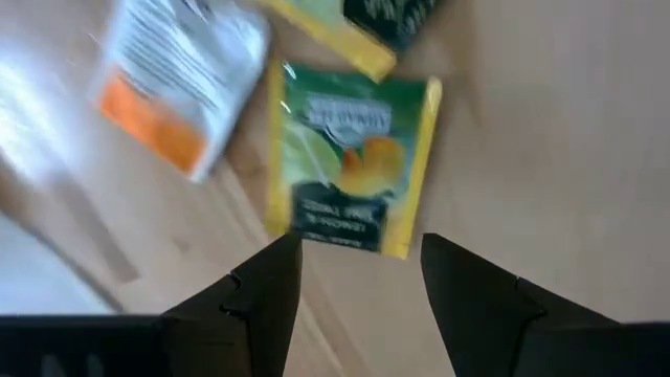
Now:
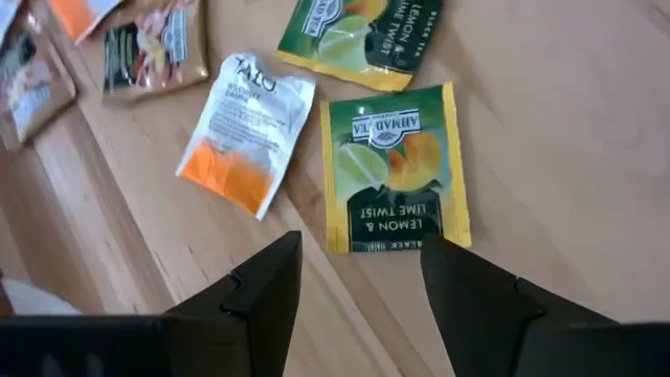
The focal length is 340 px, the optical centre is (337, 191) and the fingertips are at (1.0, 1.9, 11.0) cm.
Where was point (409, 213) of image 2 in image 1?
[354, 216]
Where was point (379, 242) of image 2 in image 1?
[319, 234]
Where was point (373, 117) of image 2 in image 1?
[335, 105]
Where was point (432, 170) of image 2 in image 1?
[389, 179]
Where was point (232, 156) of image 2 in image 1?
[157, 105]
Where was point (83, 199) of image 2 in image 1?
out of view
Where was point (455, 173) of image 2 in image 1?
[413, 185]
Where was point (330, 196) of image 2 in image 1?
[273, 174]
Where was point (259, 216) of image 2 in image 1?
[194, 178]
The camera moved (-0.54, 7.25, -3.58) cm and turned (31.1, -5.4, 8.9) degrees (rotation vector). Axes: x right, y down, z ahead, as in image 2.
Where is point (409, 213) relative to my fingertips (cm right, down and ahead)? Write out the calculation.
Match in image 1: (354, 216)
Lens distortion: small
Without the rotation = (354, 216) rotated by (-31.1, 5.4, -8.9) degrees = (416, 426)
Shift in y = 426 - 213 = 213 px
Pixels from centre = 426 - 191 = 235 px
Depth = (focal length × move down - pixels from centre × move ahead) / shift = (340 × 7.25 - 235 × (-3.58)) / 213 = (2465 - (-841.3)) / 213 = 3306.3 / 213 = 15.5 cm
Right of the camera = (x - centre x) × depth / focal length = (409 - 337) × 15.5 / 340 = 3.3 cm
Down from the camera = (y - centre y) × depth / focal length = (213 - 191) × 15.5 / 340 = 1.0 cm
Offset = (right, down, depth) - fingertips = (3.3, 1.0, 15.5) - (1.0, 1.9, 11.0) = (2.3, -0.9, 4.5) cm
Would closing now pinch that exact spot? no
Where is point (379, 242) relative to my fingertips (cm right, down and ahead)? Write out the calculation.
Match in image 1: (319, 234)
Lens distortion: small
Without the rotation = (319, 234) rotated by (-31.1, 5.4, -8.9) degrees = (377, 459)
Shift in y = 459 - 242 = 217 px
Pixels from centre = 459 - 191 = 268 px
Depth = (focal length × move down - pixels from centre × move ahead) / shift = (340 × 7.25 - 268 × (-3.58)) / 217 = (2465 - (-959.44)) / 217 = 3424.44 / 217 = 15.8 cm
Right of the camera = (x - centre x) × depth / focal length = (379 - 337) × 15.8 / 340 = 2.0 cm
Down from the camera = (y - centre y) × depth / focal length = (242 - 191) × 15.8 / 340 = 2.4 cm
Offset = (right, down, depth) - fingertips = (2.0, 2.4, 15.8) - (1.0, 1.9, 11.0) = (1.0, 0.5, 4.8) cm
Would closing now pinch that exact spot? no
